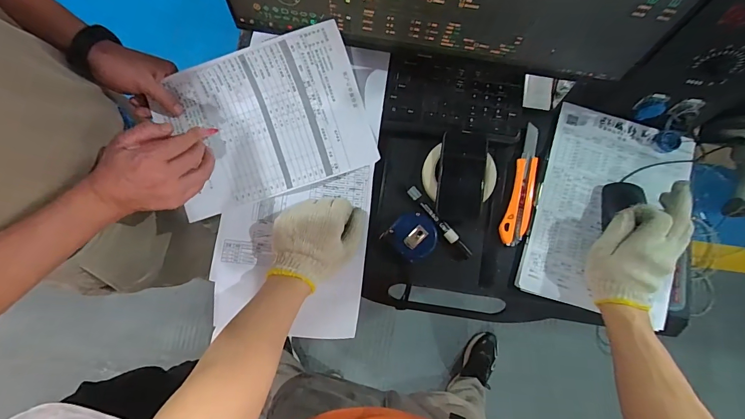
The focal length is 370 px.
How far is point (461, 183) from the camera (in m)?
0.54
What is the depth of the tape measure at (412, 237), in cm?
53.8
